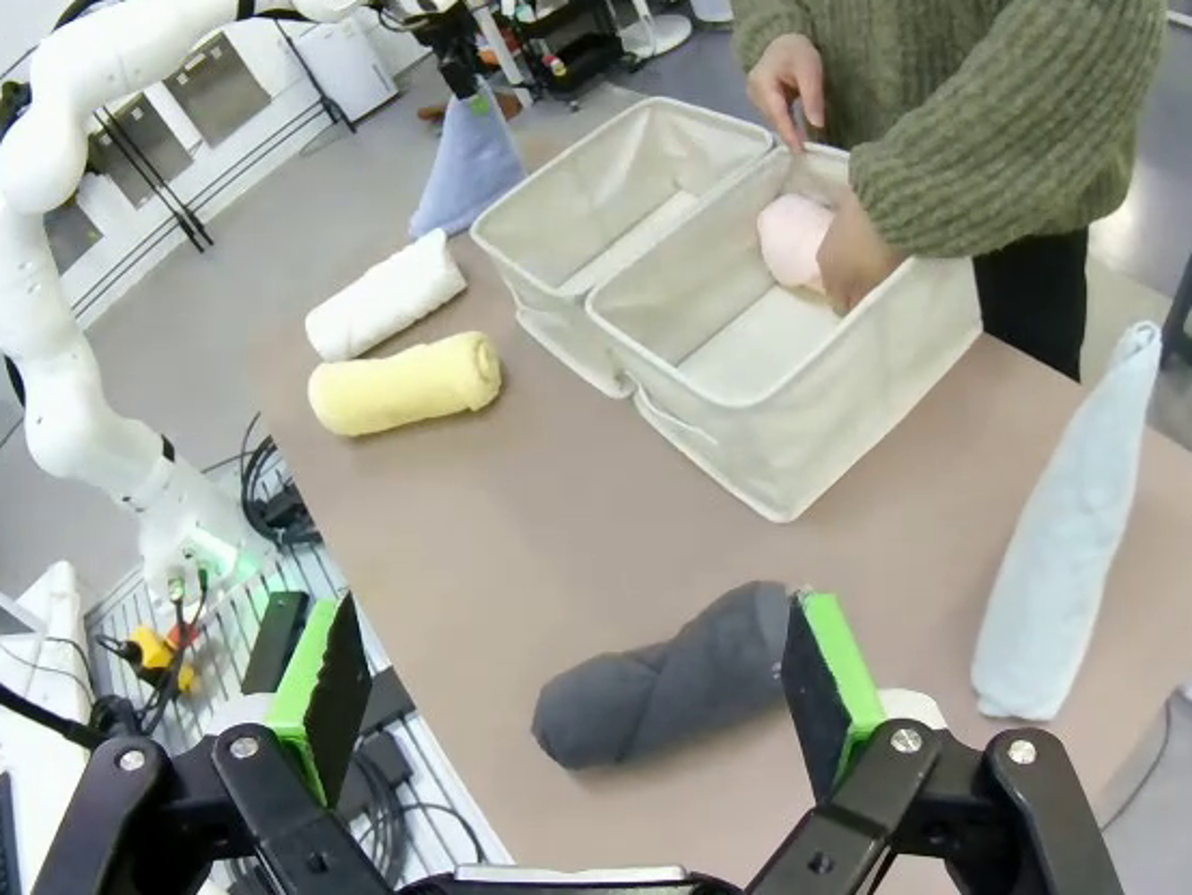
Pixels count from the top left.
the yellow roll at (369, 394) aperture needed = 75 millimeters
